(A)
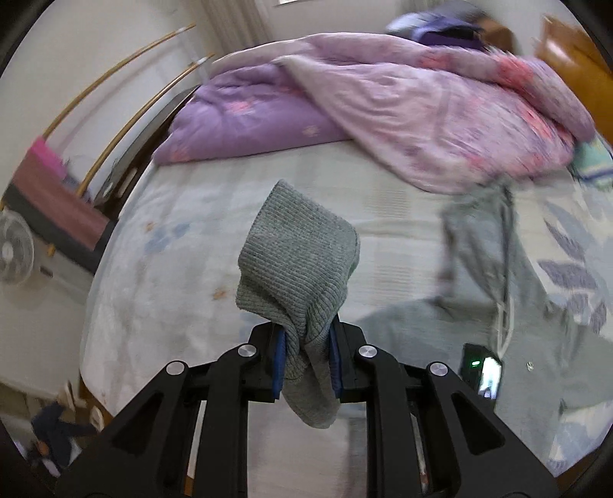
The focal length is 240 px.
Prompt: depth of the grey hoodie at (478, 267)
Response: approximately 32.6 cm

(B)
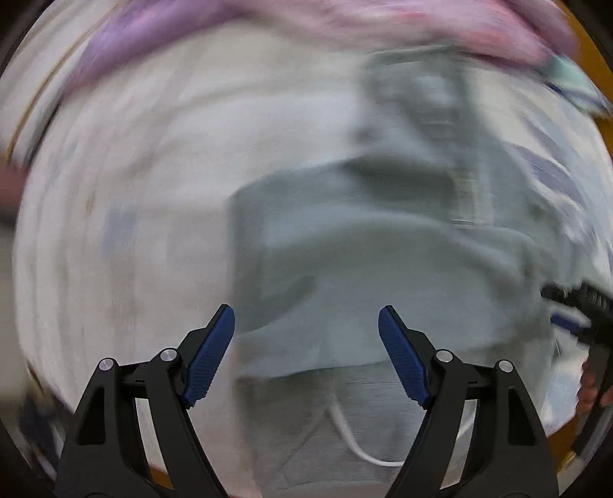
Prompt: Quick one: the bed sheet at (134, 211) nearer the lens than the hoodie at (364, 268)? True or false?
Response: false

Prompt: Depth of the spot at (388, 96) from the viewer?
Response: approximately 25.5 cm

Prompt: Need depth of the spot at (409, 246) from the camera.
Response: approximately 21.7 cm

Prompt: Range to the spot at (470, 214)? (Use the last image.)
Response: approximately 21.5 cm

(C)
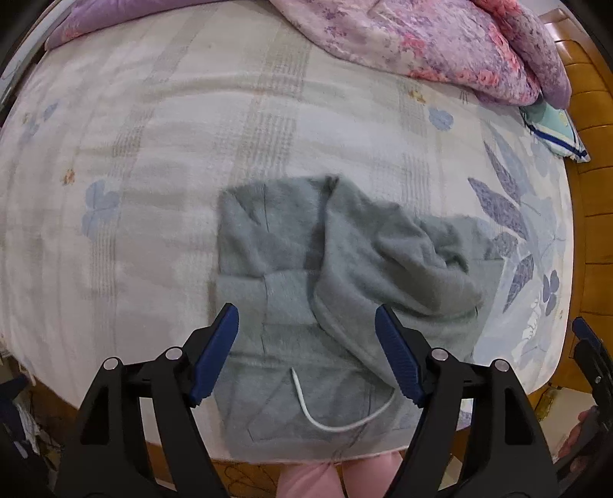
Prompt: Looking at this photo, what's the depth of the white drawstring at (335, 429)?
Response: approximately 27.9 cm

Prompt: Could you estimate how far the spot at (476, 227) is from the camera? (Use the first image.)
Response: approximately 39.5 cm

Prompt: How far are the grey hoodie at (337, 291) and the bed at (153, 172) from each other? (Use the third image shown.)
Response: approximately 29.5 cm

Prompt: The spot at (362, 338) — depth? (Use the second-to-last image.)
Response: approximately 20.6 cm

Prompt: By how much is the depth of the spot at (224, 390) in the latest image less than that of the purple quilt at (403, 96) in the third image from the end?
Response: 22.6 cm

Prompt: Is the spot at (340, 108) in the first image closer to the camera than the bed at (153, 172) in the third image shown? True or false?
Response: false

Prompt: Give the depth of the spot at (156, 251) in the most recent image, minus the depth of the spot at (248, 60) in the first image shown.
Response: -62.0 cm

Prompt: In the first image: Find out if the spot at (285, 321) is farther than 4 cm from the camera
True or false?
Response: true

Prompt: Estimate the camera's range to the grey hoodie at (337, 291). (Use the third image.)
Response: approximately 29.0 cm

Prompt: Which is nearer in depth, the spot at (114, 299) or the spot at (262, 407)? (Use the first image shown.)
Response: the spot at (262, 407)

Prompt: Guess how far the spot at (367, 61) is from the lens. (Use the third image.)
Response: approximately 29.7 cm

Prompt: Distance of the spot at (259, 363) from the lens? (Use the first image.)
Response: approximately 7.3 cm

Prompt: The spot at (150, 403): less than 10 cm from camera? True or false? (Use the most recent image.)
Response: false

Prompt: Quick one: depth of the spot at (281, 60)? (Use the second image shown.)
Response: approximately 28.5 cm

